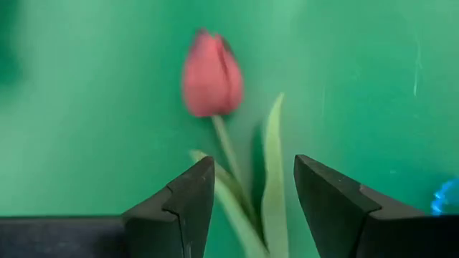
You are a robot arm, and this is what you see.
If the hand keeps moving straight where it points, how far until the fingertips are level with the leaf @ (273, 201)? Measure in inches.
The leaf @ (273, 201) is 0.7 in ahead.
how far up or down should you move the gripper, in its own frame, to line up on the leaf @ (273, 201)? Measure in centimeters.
The up/down offset of the leaf @ (273, 201) from the tool axis, in gripper coordinates, is 3.3 cm down.
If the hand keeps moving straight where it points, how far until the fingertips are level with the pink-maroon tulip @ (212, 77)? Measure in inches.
The pink-maroon tulip @ (212, 77) is 1.6 in ahead.
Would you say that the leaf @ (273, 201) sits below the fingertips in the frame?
Yes.
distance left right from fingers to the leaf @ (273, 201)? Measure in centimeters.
Maybe 1.6 cm to the right.
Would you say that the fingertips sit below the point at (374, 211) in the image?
No.
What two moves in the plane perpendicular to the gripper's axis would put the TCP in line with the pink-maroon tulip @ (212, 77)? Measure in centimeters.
Move the gripper 2.0 cm to the left and 3.6 cm up.
